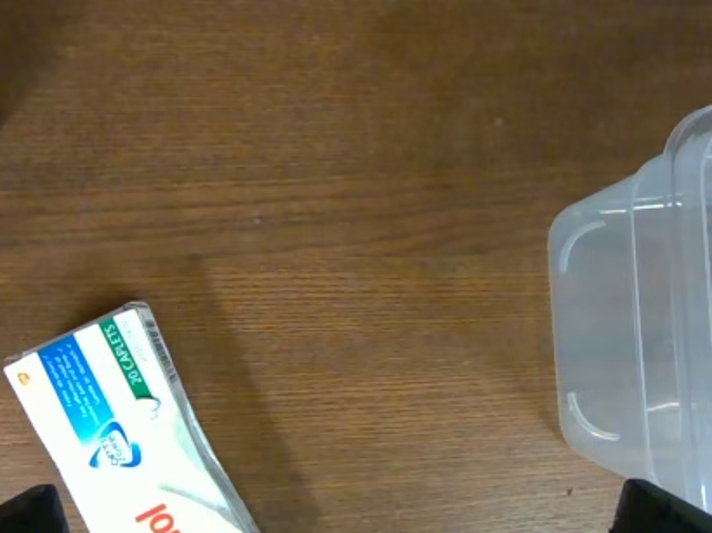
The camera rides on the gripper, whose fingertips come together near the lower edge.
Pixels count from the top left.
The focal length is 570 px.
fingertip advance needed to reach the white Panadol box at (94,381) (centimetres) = 9
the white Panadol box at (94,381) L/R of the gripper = left
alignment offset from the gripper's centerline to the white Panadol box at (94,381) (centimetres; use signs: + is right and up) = -8, -3
